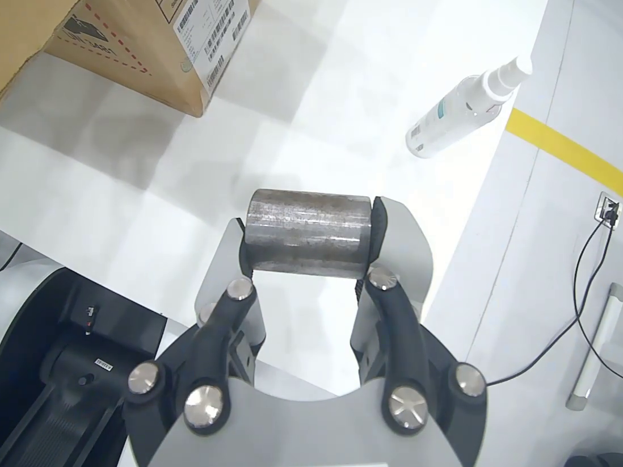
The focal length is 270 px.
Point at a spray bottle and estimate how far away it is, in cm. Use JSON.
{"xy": [463, 110], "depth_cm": 20.6}
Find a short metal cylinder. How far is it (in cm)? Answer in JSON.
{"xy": [310, 239], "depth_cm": 10.6}
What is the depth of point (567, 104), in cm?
96.9
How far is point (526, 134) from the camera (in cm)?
94.2
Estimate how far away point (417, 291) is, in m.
0.090
